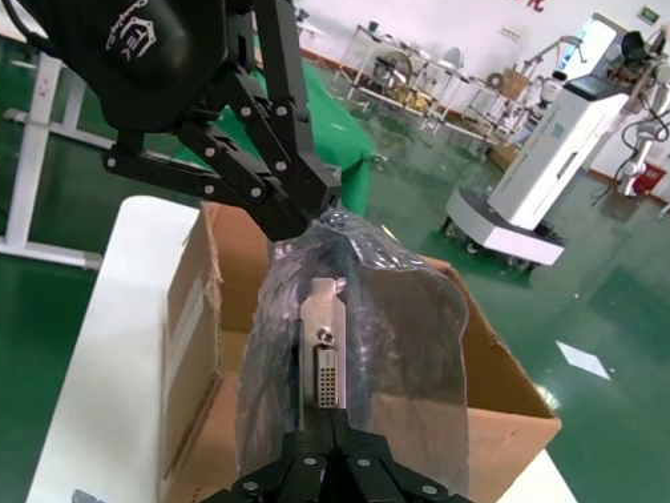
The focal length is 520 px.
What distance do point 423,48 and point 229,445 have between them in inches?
243.94

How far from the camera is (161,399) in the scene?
0.505 meters

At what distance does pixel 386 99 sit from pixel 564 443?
14.487ft

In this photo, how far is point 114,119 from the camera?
228 mm

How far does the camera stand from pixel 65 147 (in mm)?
2216

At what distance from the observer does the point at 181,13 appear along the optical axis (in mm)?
210

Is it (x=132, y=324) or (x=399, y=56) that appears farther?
(x=399, y=56)

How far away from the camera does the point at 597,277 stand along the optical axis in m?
3.999

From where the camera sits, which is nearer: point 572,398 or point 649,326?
point 572,398

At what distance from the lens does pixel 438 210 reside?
3.739 m

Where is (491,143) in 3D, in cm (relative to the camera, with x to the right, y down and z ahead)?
(180.0, -125.6, 609.3)

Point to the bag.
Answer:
(406, 333)

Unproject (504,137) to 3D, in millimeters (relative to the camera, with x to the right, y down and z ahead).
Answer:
(1982, -1336, 6184)

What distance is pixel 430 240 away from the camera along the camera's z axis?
10.570 feet

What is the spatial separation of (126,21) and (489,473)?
453 mm

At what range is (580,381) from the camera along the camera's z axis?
252.9cm

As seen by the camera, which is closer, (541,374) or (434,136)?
(541,374)

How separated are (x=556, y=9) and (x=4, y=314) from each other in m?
6.469
